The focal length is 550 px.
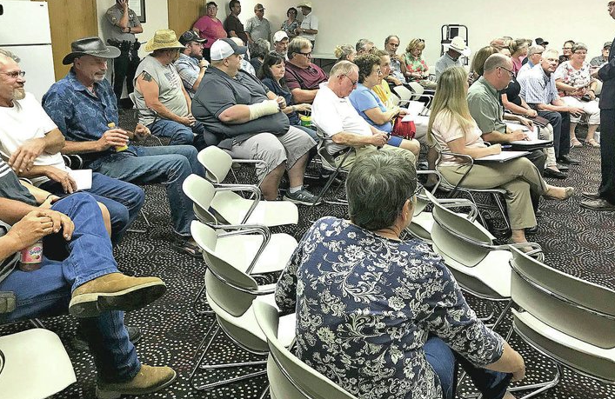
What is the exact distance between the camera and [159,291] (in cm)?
189

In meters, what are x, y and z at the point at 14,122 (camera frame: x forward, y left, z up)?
(2.78, 1.46, 0.39)

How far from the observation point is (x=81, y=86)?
3191 mm

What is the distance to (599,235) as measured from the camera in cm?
411

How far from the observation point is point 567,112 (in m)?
6.49

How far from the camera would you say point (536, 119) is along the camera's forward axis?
5.66m

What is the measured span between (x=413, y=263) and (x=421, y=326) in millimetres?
183

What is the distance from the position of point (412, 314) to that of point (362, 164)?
43 cm

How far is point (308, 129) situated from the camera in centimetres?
492

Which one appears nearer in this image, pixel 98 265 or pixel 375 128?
pixel 98 265

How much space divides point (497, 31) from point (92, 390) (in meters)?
10.7

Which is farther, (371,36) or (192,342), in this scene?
(371,36)

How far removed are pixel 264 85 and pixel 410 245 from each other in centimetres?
368

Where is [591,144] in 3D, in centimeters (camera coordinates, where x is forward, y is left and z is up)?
(741, -385, 74)

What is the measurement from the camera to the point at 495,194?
4040mm

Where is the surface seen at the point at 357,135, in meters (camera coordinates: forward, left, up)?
(4.15, -0.38, 0.48)

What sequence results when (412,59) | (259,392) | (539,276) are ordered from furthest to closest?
1. (412,59)
2. (259,392)
3. (539,276)

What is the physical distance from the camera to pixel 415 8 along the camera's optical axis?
1161 cm

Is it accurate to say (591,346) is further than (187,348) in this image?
No

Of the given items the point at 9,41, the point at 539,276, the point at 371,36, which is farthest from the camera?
the point at 371,36

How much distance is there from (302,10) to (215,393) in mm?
11144

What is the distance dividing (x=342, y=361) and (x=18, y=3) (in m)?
6.73

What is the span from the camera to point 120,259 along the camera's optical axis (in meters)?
3.41
